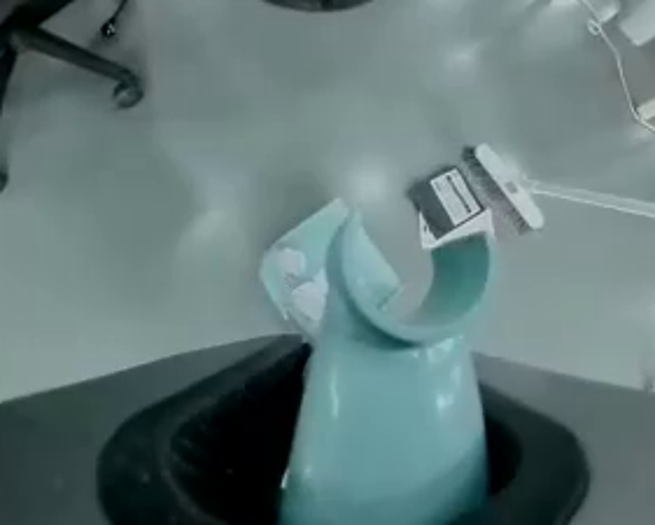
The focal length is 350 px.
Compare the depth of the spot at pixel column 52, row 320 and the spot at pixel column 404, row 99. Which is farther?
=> The spot at pixel column 404, row 99
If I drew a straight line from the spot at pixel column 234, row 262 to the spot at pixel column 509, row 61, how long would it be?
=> About 43.4 inches
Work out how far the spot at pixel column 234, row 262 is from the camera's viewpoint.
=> About 31.7 inches
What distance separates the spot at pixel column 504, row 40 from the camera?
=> About 39.5 inches
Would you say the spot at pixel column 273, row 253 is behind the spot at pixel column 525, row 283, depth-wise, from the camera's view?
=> No
